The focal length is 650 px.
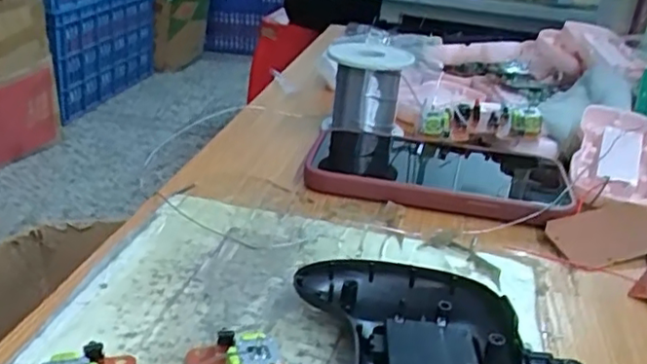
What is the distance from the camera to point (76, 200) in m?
1.895

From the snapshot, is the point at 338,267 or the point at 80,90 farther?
the point at 80,90

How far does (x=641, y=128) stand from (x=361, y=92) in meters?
0.196

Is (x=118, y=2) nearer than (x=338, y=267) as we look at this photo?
No

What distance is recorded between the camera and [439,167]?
48.2cm

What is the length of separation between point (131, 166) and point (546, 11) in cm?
139.5

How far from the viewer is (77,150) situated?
215.5 centimetres

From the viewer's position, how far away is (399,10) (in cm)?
126.4

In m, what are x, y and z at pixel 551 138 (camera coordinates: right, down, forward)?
(0.163, -0.031, 0.462)

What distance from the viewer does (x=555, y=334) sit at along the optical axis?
11.76 inches

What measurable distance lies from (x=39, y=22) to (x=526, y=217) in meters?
1.898

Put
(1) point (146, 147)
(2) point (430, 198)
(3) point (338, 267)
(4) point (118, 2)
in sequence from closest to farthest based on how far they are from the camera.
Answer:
(3) point (338, 267) → (2) point (430, 198) → (1) point (146, 147) → (4) point (118, 2)

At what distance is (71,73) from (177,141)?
1.544ft

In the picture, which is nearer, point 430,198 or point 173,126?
point 430,198

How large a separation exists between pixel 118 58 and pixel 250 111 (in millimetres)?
2273

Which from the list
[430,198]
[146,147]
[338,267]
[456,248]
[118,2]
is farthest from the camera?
[118,2]

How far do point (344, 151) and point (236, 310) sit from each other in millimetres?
226

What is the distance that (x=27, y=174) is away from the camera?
194.5 cm

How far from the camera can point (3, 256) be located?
768 millimetres

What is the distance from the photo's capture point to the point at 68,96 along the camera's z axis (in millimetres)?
2322

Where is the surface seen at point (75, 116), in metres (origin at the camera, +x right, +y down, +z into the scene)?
(-0.903, -0.239, 2.350)

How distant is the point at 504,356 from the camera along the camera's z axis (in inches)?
10.03

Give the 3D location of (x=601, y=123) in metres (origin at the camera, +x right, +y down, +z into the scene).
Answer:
(0.196, -0.041, 0.454)
